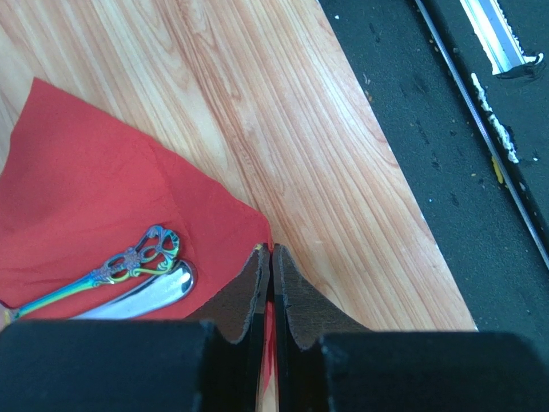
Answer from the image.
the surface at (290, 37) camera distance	17 centimeters.
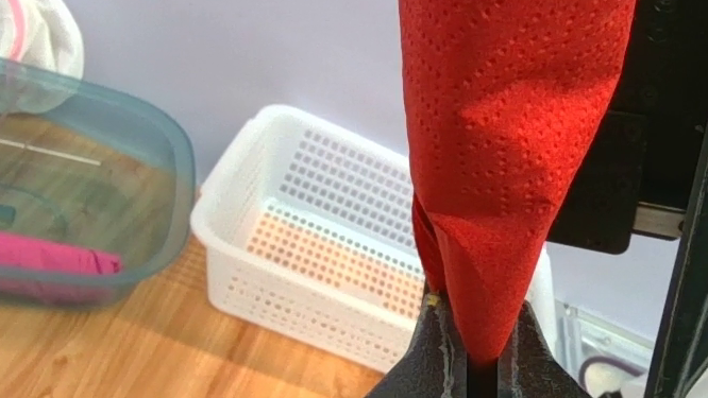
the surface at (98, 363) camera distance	59 centimeters.
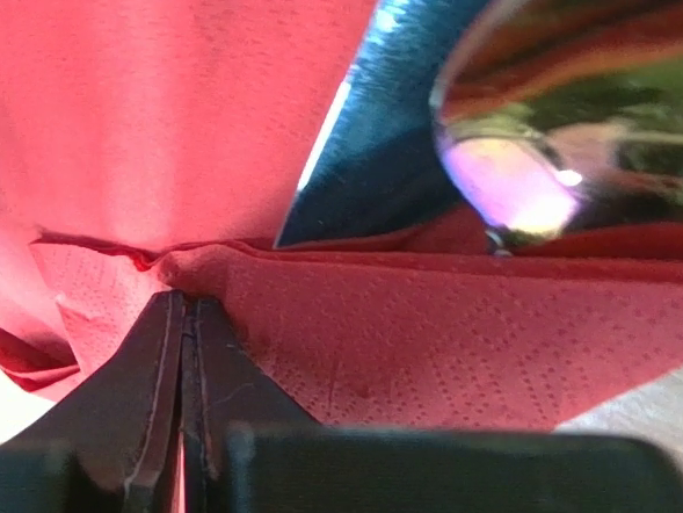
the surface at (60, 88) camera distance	12 centimeters.
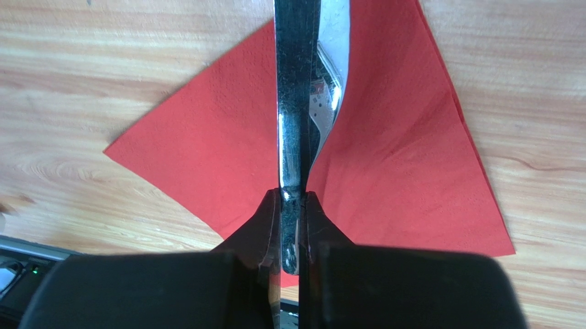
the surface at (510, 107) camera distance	12 centimeters.
